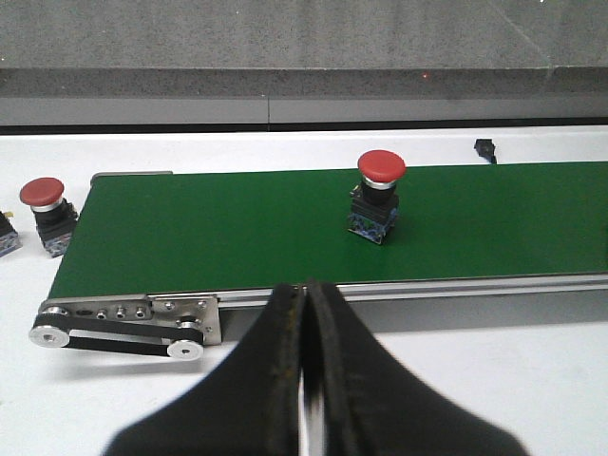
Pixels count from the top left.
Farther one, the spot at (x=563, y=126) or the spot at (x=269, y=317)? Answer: spot at (x=563, y=126)
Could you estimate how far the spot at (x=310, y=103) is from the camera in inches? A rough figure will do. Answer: 25
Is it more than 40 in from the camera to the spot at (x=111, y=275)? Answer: No.
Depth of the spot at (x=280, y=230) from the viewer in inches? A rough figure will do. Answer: 16
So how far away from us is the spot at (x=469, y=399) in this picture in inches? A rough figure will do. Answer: 15
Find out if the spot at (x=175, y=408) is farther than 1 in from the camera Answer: Yes.
